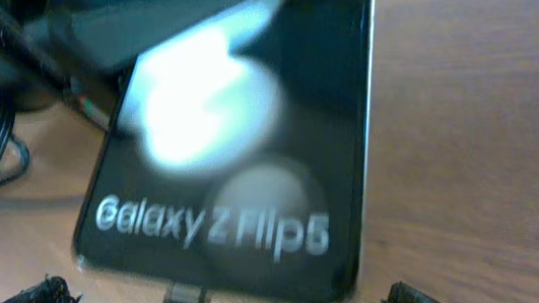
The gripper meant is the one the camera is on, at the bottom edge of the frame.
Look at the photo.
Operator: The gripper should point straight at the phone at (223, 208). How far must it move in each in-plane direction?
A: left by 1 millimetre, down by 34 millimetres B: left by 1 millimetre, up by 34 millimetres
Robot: B: left by 1 millimetre, up by 34 millimetres
